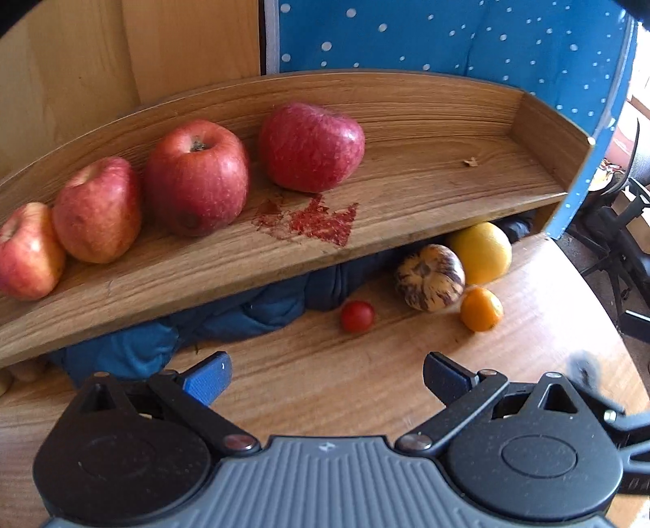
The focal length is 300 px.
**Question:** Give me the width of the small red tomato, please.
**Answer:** The small red tomato has a width of 2.3 cm.

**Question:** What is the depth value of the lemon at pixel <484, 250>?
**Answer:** In this image, the depth of the lemon at pixel <484, 250> is roughly 21.1 cm.

